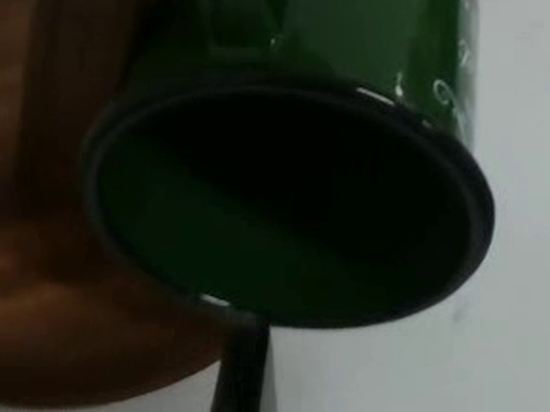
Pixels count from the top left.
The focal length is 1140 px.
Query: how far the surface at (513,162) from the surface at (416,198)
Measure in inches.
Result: about 5.1 inches
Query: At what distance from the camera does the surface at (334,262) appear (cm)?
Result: about 27.2 centimetres
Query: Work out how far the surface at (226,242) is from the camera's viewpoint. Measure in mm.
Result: about 271 millimetres
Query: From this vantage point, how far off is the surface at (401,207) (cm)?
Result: about 27.0 centimetres
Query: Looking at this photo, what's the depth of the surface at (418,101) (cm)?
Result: about 22.6 centimetres
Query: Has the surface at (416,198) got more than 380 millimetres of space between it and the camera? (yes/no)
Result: no
